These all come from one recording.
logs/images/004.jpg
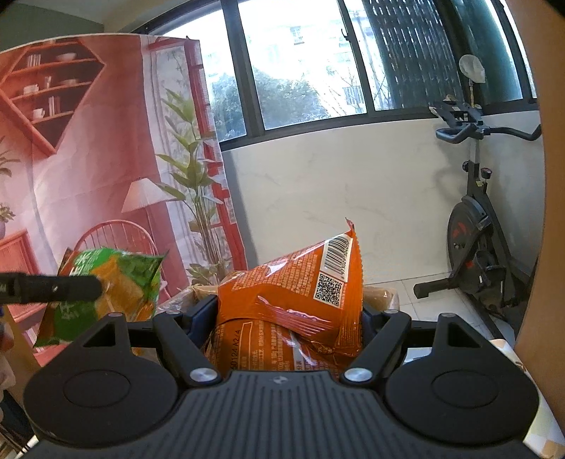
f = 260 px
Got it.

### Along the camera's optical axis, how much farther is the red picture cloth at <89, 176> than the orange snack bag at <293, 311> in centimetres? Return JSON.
{"result_cm": 73.1}

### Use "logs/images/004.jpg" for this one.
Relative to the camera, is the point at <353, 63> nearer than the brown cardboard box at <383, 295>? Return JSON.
{"result": false}

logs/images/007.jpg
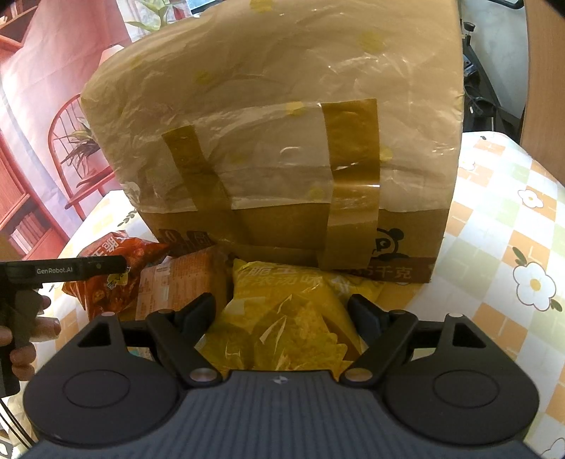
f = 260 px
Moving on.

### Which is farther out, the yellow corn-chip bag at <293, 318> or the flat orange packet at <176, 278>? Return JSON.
{"result": "flat orange packet"}

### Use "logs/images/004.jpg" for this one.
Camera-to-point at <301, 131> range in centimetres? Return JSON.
{"result_cm": 147.9}

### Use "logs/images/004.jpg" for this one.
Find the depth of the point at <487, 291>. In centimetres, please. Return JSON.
{"result_cm": 90.5}

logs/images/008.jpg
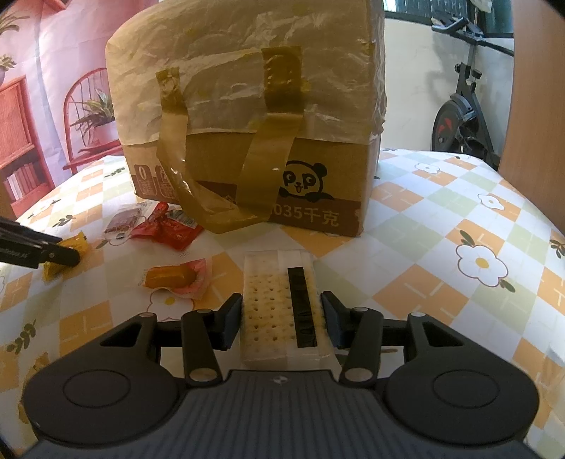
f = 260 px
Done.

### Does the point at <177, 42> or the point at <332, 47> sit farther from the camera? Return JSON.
{"result": "point at <177, 42>"}

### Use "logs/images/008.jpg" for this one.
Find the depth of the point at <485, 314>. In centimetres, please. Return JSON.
{"result_cm": 14.2}

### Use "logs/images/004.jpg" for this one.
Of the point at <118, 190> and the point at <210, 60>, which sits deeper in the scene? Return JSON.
{"result": "point at <210, 60>"}

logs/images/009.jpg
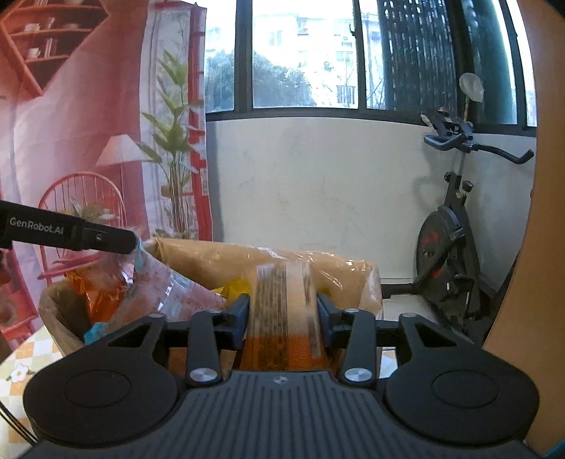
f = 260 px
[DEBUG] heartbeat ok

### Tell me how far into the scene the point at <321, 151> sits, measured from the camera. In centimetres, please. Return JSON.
{"result_cm": 143.7}

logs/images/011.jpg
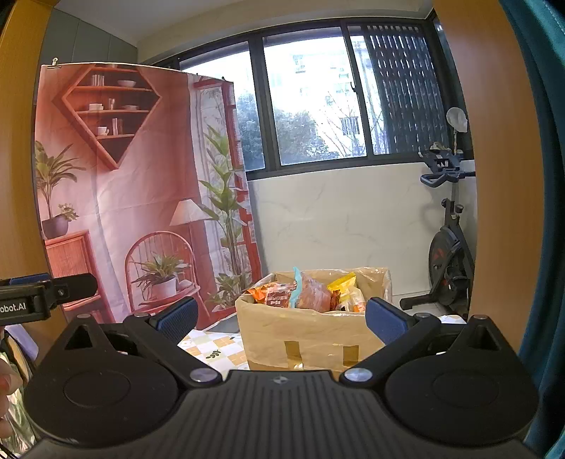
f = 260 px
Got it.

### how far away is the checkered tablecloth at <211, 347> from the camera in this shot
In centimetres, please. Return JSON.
{"result_cm": 73.1}

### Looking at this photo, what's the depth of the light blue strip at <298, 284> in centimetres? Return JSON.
{"result_cm": 51.8}

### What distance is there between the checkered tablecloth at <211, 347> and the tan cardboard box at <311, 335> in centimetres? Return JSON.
{"result_cm": 41.8}

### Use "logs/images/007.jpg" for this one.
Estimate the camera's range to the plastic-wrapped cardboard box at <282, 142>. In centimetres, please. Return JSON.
{"result_cm": 14.5}

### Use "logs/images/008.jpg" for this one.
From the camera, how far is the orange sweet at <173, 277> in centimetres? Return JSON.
{"result_cm": 18.6}

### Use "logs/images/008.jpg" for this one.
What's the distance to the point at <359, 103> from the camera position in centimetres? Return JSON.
{"result_cm": 15.7}

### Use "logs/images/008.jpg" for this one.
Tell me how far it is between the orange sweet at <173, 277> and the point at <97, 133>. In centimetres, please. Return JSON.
{"result_cm": 104.9}

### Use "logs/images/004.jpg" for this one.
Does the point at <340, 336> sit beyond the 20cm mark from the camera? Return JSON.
{"result": false}

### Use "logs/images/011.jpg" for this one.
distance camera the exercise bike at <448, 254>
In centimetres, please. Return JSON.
{"result_cm": 128.4}

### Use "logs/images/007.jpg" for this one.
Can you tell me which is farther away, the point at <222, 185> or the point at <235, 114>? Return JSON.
{"result": "point at <222, 185>"}

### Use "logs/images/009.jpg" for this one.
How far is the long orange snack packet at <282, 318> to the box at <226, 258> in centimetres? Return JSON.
{"result_cm": 20.7}

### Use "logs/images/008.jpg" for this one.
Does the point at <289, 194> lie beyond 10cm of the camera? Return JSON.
{"result": true}

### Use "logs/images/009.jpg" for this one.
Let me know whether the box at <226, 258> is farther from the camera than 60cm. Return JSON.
{"result": false}

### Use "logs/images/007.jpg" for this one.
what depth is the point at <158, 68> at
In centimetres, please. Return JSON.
{"result_cm": 12.4}

